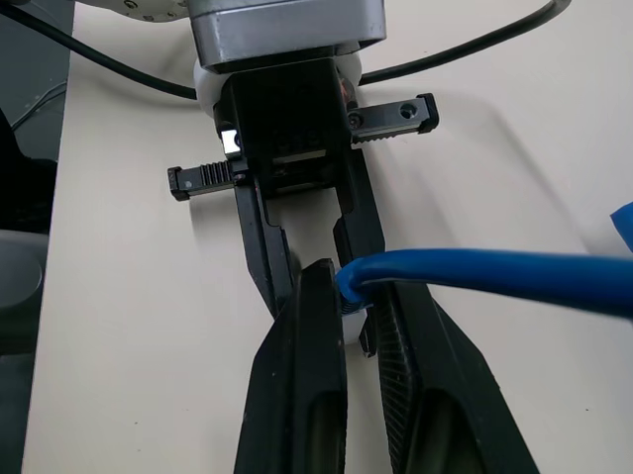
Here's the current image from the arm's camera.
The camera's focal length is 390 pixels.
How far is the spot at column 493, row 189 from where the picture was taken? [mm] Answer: 187 mm.
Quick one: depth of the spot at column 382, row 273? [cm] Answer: 6.9 cm.
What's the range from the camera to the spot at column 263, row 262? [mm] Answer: 131 mm.
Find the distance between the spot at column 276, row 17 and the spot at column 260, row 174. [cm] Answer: 5.9 cm.
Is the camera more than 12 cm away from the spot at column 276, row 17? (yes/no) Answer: No.
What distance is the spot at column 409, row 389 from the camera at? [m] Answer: 0.062 m.
